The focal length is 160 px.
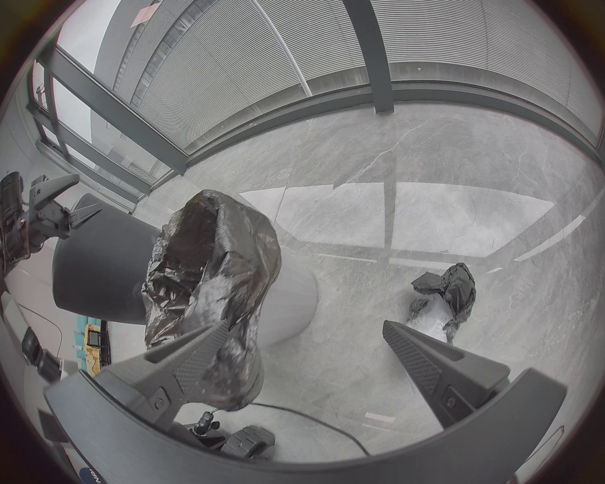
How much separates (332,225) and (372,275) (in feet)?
0.471

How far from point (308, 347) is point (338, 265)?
0.181 metres

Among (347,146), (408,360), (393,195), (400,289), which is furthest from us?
(347,146)

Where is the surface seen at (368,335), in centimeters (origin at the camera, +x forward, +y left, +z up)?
(26.1, -12.2, -17.0)

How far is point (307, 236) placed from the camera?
0.393 meters

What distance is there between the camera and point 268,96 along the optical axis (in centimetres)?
60.9

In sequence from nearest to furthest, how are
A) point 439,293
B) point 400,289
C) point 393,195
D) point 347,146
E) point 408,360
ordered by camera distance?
1. point 408,360
2. point 439,293
3. point 400,289
4. point 393,195
5. point 347,146

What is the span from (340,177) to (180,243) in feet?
1.287

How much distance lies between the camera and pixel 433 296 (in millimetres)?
196

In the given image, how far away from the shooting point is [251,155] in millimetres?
676

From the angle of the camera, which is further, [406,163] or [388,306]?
[406,163]

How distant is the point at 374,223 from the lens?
0.331 metres

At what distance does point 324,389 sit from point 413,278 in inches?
10.83

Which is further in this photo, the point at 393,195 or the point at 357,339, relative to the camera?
the point at 393,195

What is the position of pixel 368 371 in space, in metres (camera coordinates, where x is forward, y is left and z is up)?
(0.234, -0.121, -0.234)

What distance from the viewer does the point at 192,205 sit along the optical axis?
0.185m

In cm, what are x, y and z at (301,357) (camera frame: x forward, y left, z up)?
(29.4, 0.0, -23.8)

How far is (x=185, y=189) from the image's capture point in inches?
37.62

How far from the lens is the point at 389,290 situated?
0.896ft

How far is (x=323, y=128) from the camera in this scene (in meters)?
0.531

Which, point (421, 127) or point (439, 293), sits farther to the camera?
point (421, 127)

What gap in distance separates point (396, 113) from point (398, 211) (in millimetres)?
398

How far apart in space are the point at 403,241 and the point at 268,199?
0.397 m
